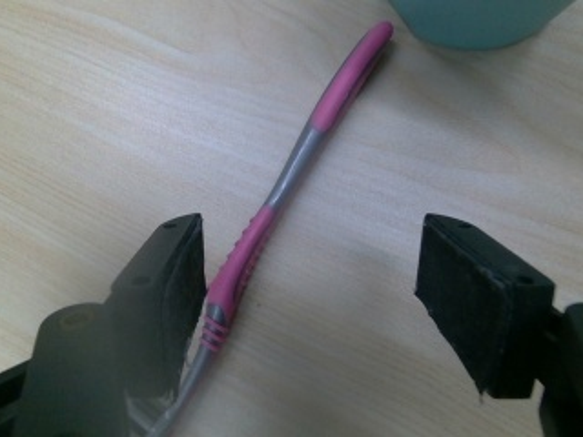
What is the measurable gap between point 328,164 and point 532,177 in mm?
71

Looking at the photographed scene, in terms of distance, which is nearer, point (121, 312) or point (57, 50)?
point (121, 312)

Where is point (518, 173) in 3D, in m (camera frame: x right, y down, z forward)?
(0.080, -0.016, 0.142)

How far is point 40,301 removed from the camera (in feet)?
0.477

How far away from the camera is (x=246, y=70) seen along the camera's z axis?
0.152 meters

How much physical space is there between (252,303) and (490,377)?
0.276ft

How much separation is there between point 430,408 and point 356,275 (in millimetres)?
50

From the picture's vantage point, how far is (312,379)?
137 millimetres

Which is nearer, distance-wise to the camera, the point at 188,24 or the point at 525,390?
the point at 525,390

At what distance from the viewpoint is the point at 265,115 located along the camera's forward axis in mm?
150

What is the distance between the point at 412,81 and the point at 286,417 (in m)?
0.129

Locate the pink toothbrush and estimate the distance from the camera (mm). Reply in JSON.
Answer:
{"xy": [288, 179], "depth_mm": 141}

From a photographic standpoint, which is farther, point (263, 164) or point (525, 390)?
point (263, 164)

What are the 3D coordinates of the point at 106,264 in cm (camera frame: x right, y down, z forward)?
(-6.9, 1.7, 14.6)

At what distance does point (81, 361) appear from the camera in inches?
2.20

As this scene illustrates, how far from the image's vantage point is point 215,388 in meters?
0.138

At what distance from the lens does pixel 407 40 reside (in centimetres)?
15.0

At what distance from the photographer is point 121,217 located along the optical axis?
0.148 metres
